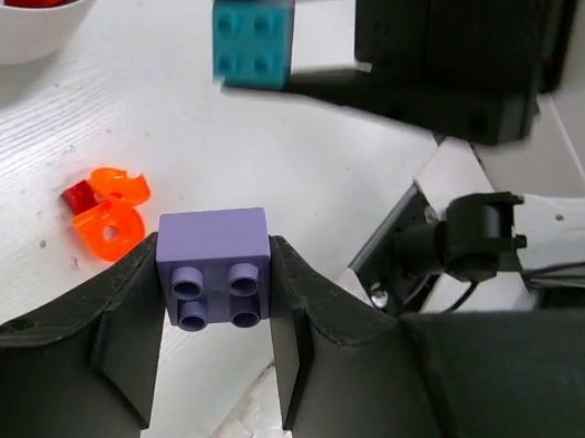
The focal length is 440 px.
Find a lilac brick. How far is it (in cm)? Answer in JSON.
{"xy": [211, 253], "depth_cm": 12.1}
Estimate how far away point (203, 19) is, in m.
0.45
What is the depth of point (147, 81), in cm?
39.7
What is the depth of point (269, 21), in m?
0.18
